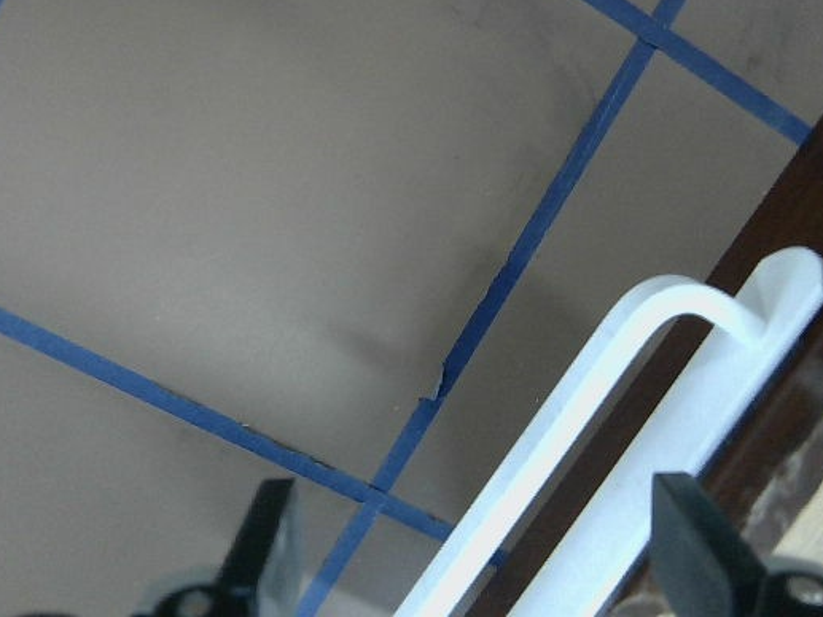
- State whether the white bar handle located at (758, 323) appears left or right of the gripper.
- Right
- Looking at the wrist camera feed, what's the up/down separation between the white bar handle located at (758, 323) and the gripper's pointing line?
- 0.036 meters up
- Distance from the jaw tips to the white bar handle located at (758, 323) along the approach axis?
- Approximately 0.019 meters
